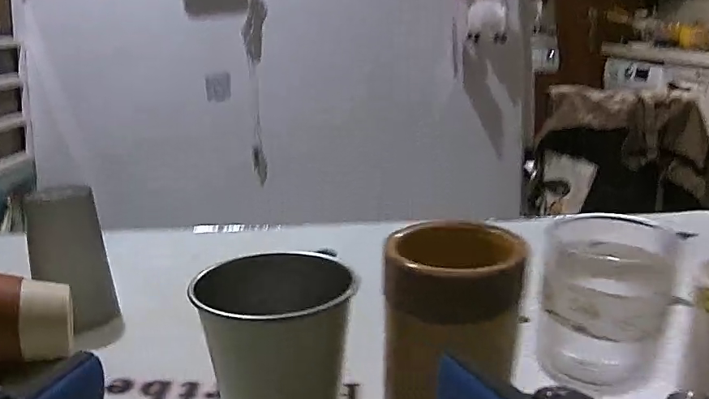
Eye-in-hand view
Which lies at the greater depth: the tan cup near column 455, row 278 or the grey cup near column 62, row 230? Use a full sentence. Comparing the grey cup near column 62, row 230 and the tan cup near column 455, row 278, the more distant object is the grey cup.
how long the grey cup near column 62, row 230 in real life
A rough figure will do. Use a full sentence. The estimated length of the grey cup near column 62, row 230 is 0.12m.
